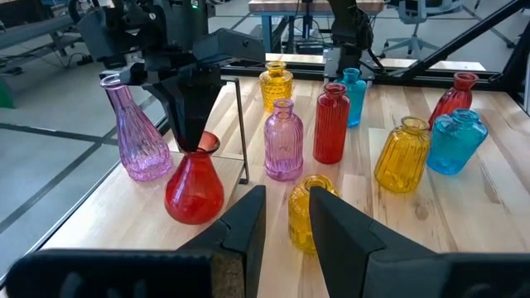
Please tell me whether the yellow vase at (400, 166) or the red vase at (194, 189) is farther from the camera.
yellow vase

